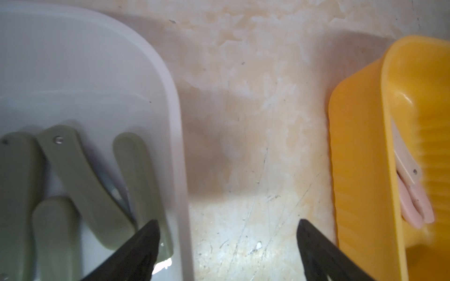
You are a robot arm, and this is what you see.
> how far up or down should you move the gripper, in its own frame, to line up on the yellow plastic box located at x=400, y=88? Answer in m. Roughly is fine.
up: 0.05m
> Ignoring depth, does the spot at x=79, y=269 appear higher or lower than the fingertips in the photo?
lower
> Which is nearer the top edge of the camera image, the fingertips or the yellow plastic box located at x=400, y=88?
the yellow plastic box located at x=400, y=88
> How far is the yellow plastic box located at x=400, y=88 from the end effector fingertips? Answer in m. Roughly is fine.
0.28m
